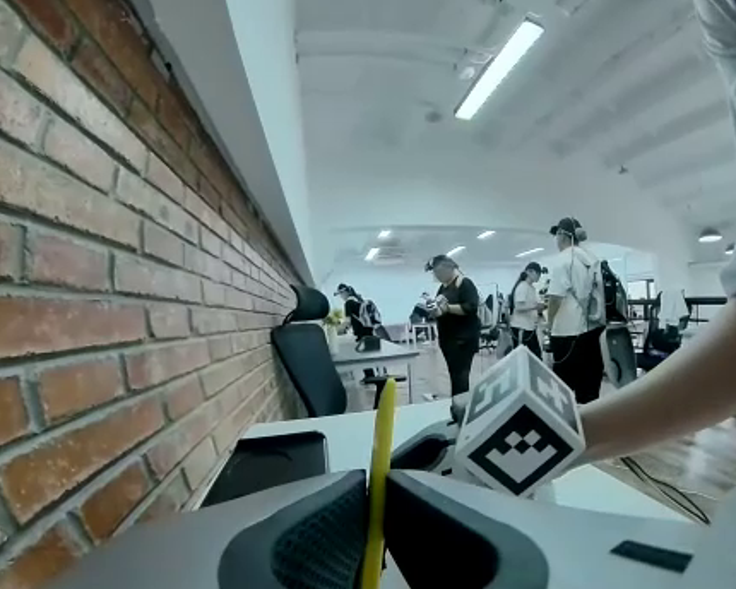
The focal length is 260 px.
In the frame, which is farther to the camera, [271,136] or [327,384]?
[327,384]

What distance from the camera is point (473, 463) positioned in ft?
0.459

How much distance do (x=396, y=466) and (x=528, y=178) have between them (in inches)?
169.52

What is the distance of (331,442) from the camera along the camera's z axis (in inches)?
18.83

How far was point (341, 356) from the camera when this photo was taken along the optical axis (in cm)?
179.1

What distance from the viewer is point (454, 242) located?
14.134ft

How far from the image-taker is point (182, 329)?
1.256ft

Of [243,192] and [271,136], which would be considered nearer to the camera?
[271,136]

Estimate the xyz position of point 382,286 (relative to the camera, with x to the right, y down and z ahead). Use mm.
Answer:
(241, -133, 4340)

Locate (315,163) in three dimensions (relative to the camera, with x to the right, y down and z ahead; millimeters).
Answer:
(-636, -1632, 3119)

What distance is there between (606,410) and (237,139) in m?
0.778

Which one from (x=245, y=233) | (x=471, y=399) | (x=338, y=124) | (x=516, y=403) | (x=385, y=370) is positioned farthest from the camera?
(x=338, y=124)

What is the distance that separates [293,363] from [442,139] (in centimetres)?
327.6

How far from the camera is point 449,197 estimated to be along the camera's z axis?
333.4 cm

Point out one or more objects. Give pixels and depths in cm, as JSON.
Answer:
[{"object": "yellow stick", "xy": [379, 493], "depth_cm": 8.5}]

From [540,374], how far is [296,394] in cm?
152.7

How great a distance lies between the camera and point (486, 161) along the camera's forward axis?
328.5cm

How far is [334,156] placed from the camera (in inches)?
123.39
